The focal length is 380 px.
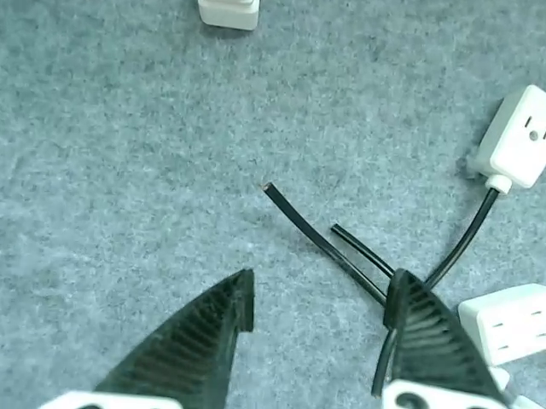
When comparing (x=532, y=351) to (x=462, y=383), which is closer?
(x=462, y=383)

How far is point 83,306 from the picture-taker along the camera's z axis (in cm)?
18.9

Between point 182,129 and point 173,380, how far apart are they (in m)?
0.142

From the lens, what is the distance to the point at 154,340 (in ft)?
0.298

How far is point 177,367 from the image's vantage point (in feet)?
0.277

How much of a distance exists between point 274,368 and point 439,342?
127 millimetres

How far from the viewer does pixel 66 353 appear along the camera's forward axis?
18.7 centimetres

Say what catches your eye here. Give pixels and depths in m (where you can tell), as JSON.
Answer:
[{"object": "black cable", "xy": [472, 230]}, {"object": "white slotted socket block", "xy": [504, 320], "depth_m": 0.195}]

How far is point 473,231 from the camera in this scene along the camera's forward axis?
0.206 metres

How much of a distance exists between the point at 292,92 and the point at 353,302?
11.7cm

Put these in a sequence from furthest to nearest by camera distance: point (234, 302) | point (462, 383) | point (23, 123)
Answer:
point (23, 123) > point (234, 302) > point (462, 383)

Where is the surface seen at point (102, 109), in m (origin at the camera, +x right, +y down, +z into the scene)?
(-0.090, -0.048, 0.193)

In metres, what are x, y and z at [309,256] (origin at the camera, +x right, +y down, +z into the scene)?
(0.014, 0.028, 0.203)

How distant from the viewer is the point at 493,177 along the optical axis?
0.205 meters

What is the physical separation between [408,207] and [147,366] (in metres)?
0.164

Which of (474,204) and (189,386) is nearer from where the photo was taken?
(189,386)

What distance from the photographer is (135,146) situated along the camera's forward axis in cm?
19.4

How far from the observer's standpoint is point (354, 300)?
206mm
